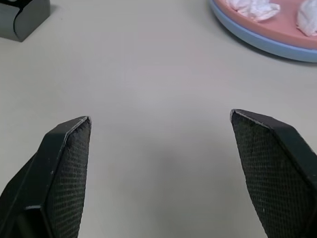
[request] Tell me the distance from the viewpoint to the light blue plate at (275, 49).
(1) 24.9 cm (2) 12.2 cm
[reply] 1
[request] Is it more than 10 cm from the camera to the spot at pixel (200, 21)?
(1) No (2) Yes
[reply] 2
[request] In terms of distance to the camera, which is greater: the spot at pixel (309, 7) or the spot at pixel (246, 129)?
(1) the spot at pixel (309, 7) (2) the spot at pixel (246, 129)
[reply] 1
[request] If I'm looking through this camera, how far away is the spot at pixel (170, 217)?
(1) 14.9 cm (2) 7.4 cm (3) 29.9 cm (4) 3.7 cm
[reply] 1
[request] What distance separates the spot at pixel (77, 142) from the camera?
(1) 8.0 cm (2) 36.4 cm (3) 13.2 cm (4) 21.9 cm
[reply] 1
